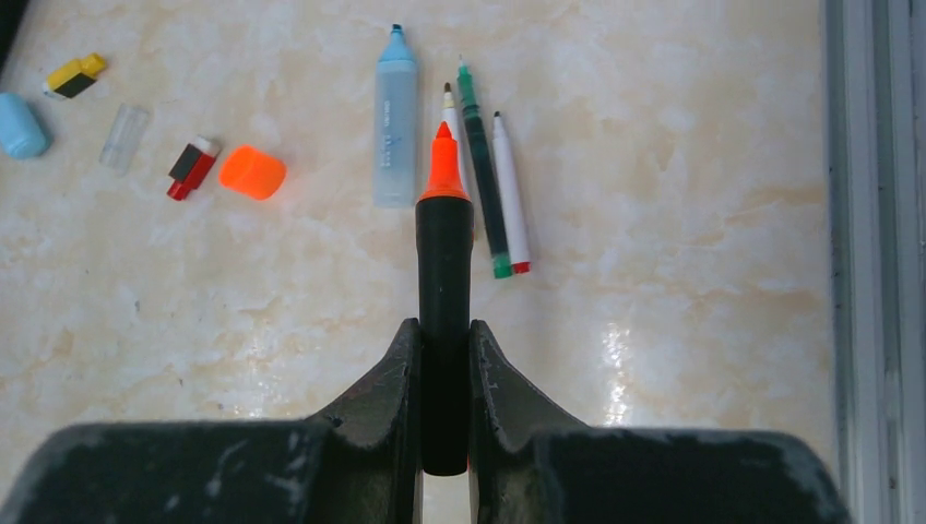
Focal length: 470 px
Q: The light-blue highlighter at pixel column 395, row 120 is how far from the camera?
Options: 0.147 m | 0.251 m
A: 0.251 m
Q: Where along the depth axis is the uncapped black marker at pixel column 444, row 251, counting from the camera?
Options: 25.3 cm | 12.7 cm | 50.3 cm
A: 12.7 cm
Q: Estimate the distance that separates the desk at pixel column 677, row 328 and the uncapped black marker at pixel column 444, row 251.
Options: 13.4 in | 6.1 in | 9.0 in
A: 6.1 in
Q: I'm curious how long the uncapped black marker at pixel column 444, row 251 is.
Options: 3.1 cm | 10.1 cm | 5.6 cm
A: 10.1 cm
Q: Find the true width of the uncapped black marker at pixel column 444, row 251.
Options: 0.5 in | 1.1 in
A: 0.5 in
